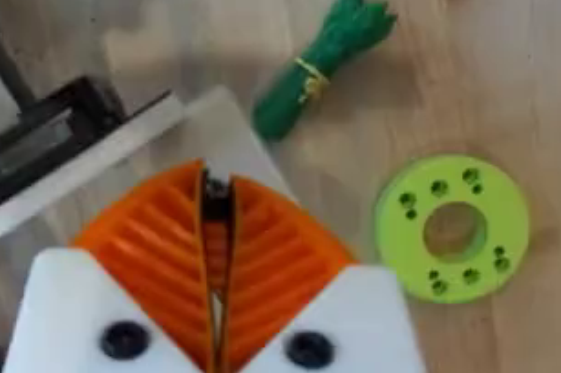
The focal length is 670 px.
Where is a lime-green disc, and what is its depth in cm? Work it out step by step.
Position in the image: (441, 181)
Endpoints: (375, 229), (529, 229)
Size in pixels = 529 - 375 = 154 px
Physical size ≈ 8.9 cm
Distance from the camera = focal length * physical size / size in pixels = 670 * 8.9 / 154 = 38.7 cm
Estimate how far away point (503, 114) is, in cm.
40.0
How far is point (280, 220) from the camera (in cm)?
18.0
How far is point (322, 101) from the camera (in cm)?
40.1
